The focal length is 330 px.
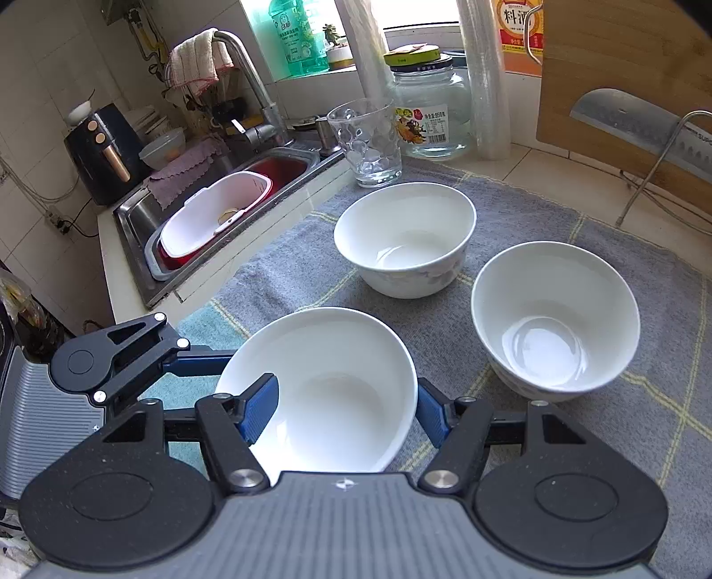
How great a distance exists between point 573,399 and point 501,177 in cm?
27.6

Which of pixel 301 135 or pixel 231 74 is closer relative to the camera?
pixel 301 135

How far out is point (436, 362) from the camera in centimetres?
21.9

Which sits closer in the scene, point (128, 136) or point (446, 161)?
point (446, 161)

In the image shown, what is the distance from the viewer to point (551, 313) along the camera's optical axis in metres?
0.204

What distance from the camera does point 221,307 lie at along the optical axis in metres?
0.315

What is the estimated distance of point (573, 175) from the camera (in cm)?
31.3

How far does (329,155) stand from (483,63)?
29.5 centimetres

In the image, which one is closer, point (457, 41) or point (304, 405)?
point (304, 405)

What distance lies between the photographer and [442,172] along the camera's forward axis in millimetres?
375

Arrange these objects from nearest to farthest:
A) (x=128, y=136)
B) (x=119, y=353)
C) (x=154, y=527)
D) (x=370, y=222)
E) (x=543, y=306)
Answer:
(x=154, y=527)
(x=119, y=353)
(x=543, y=306)
(x=370, y=222)
(x=128, y=136)

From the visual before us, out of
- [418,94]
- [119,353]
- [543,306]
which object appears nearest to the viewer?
[119,353]

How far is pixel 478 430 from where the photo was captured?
74mm

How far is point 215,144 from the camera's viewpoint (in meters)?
0.870

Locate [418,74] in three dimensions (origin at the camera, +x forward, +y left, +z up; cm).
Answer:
(32.6, -9.0, 27.3)

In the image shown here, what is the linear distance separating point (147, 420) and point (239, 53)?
647 mm

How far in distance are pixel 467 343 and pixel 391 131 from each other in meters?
0.255

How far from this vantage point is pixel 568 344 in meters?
0.189

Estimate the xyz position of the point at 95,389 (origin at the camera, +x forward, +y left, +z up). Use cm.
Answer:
(13.4, 13.1, -4.6)

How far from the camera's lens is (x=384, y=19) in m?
0.515

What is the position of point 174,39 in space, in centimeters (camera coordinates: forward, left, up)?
(78.3, 60.1, 92.6)

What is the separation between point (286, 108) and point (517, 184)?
625 millimetres

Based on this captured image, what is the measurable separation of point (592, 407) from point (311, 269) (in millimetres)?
267
